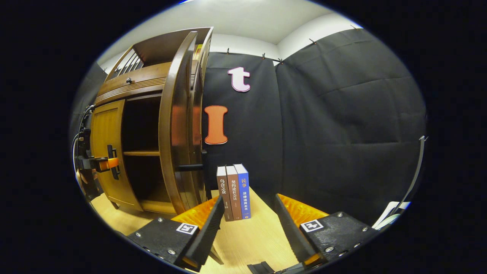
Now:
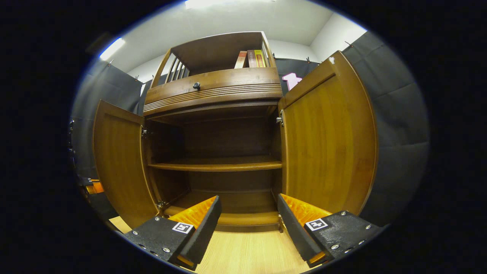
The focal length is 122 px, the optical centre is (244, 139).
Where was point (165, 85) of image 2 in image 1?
[112, 81]
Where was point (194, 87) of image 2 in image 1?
[127, 83]
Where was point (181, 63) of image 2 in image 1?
[137, 57]
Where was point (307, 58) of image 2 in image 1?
[263, 54]
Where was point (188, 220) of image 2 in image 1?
on the gripper
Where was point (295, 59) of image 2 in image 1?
[250, 54]
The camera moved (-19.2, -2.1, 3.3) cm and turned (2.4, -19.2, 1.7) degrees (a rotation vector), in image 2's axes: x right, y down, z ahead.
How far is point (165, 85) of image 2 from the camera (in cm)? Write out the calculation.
Match in image 1: (112, 81)
Lens distortion: too large to triangulate
Depth by eye ≈ 40.3 cm
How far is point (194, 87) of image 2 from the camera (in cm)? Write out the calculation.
Match in image 1: (127, 83)
Lens distortion: too large to triangulate
Depth by eye ≈ 37.5 cm
